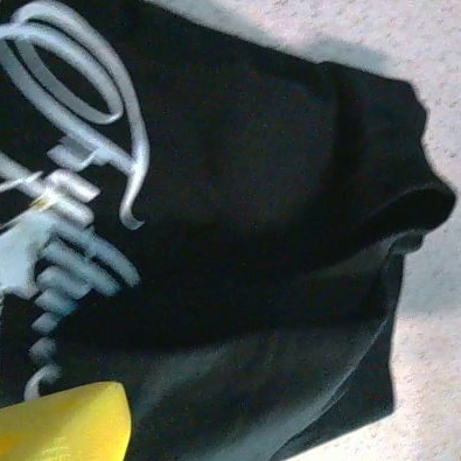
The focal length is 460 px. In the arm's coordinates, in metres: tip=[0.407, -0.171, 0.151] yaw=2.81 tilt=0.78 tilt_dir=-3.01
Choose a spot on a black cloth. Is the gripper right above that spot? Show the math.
Black cloth: at (207, 207)
Spot straight below the gripper: (118, 300)
Gap right in the picture ≈ 0.047 m
Gap up in the picture ≈ 0.032 m
Picture right, in the arm's axes = (cos(yaw), sin(yaw)) = (cos(2.81), sin(2.81)) = (-0.946, 0.326)
Picture up, in the arm's axes = (-sin(yaw), cos(yaw)) = (-0.326, -0.946)
Move = gap right · picture right + gap up · picture up = 0.047 · (-0.946, 0.326) + 0.032 · (-0.326, -0.946) = (-0.055, -0.015) m
New position = tip + move = (0.407, -0.171) + (-0.055, -0.015) = (0.352, -0.186) m
Length of the move = √((-0.055)² + (-0.015)²) = 0.057 m
Lined up (within 0.02 m)? 0.057 ≥ 0.02, so no
